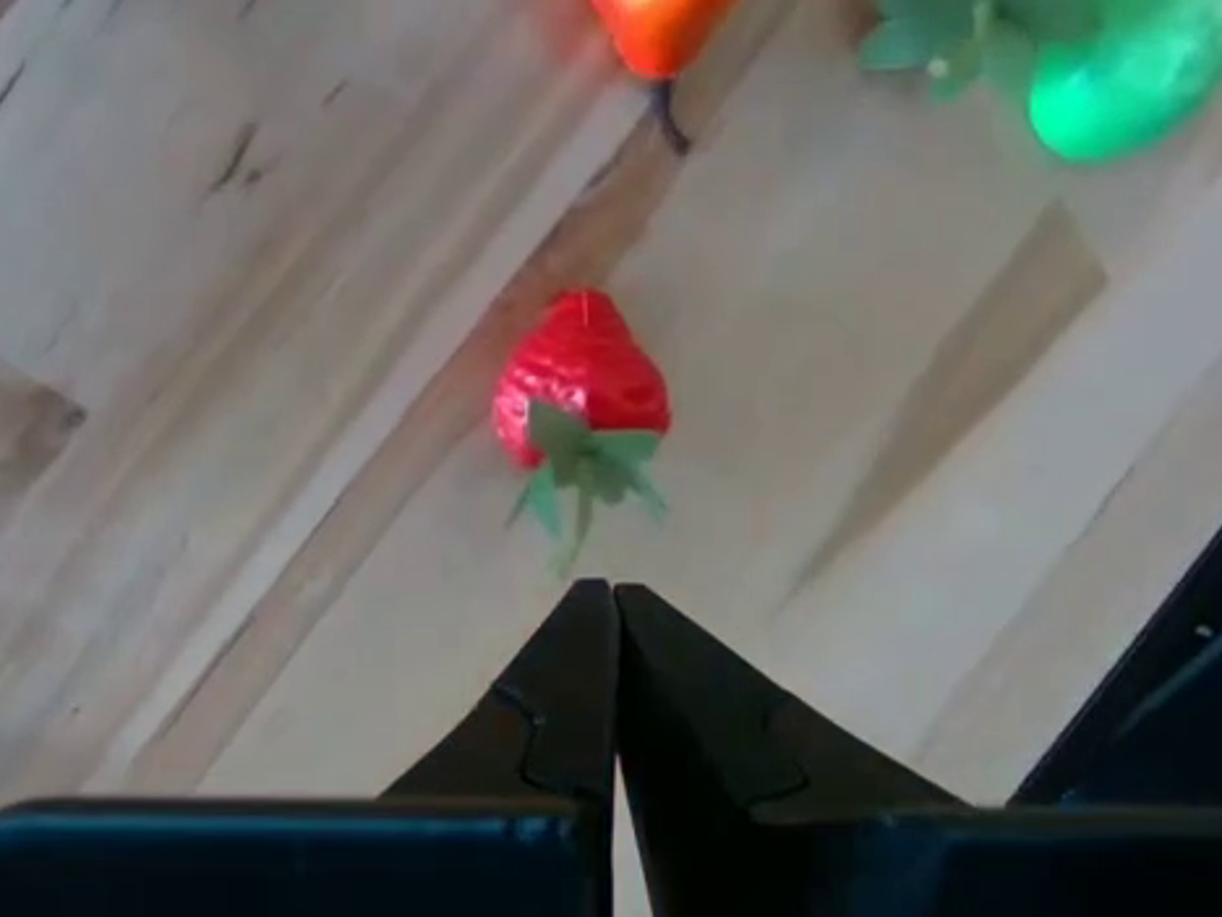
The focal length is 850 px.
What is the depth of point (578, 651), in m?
0.082
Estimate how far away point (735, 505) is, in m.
0.193
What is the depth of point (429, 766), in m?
0.062
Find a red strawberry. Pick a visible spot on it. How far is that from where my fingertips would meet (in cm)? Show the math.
Where the fingertips would meet: at (603, 626), depth ≈ 11.0 cm
Red strawberry: at (580, 408), depth ≈ 14.2 cm
Forward = object depth - fingertip depth = 14.2 - 11.0 = 3.2 cm
Right of the fingertips ≈ -0.1 cm
Down from the fingertips ≈ -3.1 cm
Straight-line distance = √(forward² + right² + down²) = √(3.2² + (-0.1)² + (-3.1)²) = 4.5 cm
